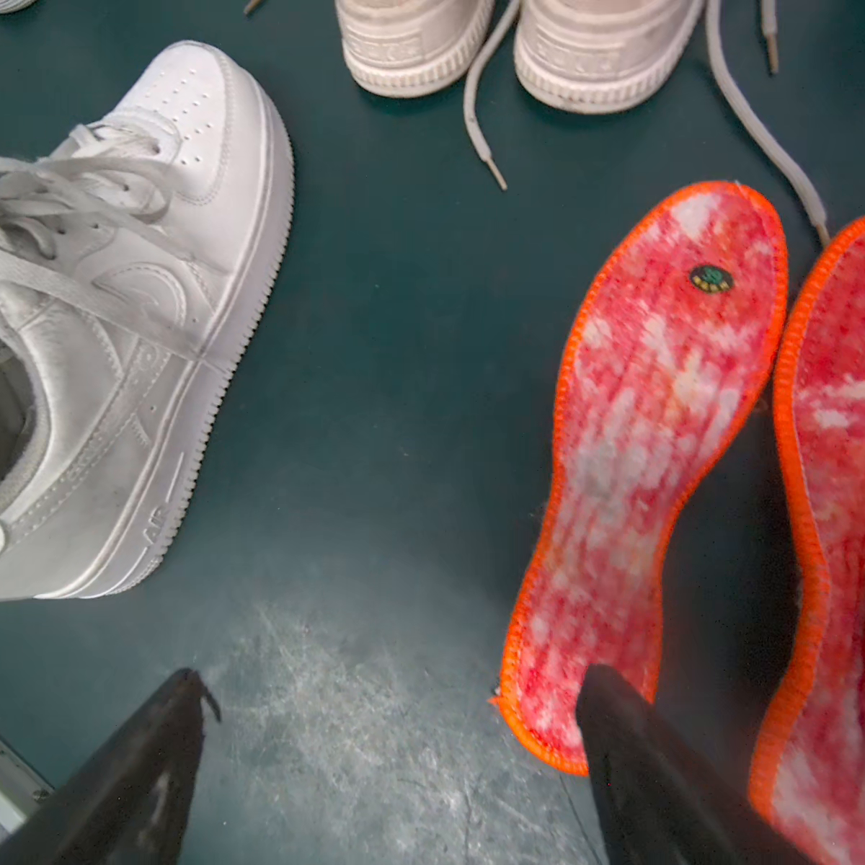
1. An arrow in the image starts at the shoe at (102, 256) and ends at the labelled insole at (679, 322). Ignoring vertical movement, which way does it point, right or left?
Right
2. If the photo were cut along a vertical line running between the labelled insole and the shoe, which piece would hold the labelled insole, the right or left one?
Right
